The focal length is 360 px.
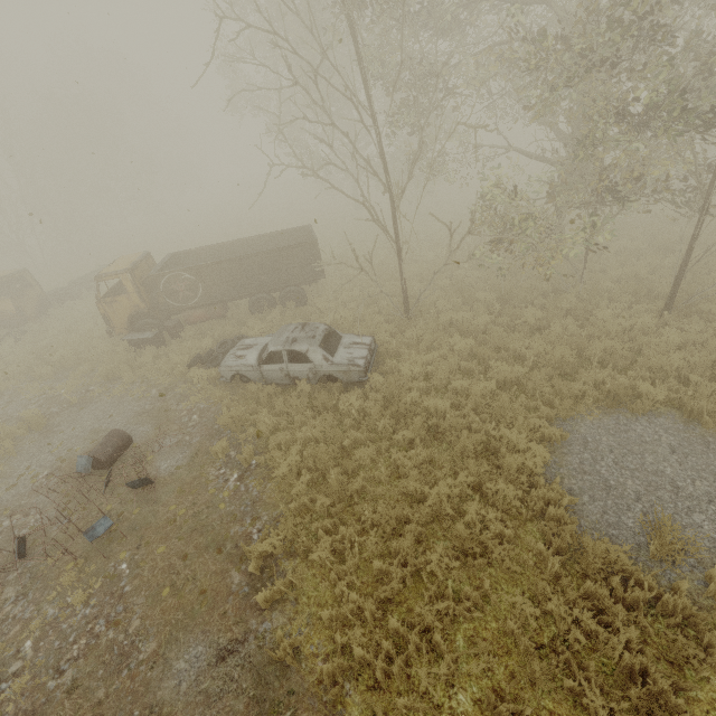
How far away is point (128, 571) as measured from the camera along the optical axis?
619cm

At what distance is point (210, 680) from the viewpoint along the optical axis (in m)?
4.73

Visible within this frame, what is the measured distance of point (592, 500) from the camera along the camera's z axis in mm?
5961

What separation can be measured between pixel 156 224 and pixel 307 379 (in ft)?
112

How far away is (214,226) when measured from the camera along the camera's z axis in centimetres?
3000

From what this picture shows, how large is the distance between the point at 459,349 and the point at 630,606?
6186 millimetres

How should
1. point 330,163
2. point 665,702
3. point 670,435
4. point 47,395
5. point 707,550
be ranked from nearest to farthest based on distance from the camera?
point 665,702 < point 707,550 < point 670,435 < point 330,163 < point 47,395

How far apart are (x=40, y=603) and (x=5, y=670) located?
0.89 meters

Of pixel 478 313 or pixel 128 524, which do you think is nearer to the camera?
pixel 128 524

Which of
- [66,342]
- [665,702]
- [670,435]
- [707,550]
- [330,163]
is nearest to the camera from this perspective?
[665,702]

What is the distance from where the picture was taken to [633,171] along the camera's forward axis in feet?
25.7

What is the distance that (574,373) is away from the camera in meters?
8.66

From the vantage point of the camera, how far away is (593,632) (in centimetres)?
431

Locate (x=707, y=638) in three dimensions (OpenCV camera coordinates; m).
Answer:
(4.05, 3.24, 4.14)

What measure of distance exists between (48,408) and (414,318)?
467 inches

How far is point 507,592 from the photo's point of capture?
5.05 metres

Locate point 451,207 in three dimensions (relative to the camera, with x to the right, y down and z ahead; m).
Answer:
(6.01, -9.68, 23.03)

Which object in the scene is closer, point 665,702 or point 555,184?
point 665,702

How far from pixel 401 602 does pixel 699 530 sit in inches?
180

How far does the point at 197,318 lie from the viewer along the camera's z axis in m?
13.4

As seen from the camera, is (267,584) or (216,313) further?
(216,313)
